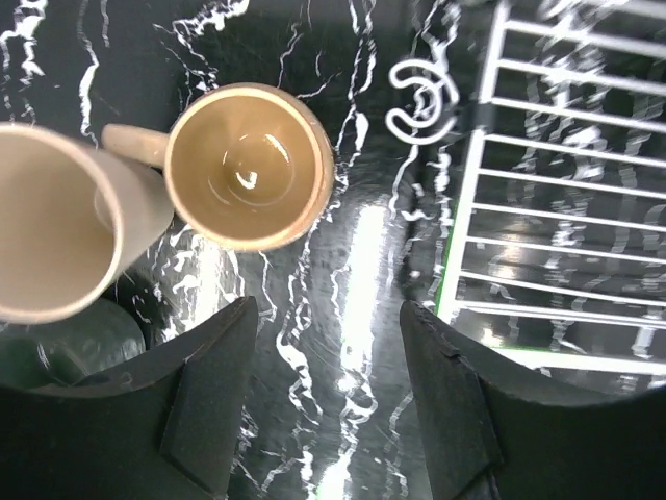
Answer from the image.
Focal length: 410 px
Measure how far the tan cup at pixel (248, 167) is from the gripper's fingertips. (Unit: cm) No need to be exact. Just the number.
18
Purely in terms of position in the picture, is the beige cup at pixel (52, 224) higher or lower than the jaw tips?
higher
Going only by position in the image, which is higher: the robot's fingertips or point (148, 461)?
the robot's fingertips
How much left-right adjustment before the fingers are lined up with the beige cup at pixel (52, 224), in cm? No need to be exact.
left by 17
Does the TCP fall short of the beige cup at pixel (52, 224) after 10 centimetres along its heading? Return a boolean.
false
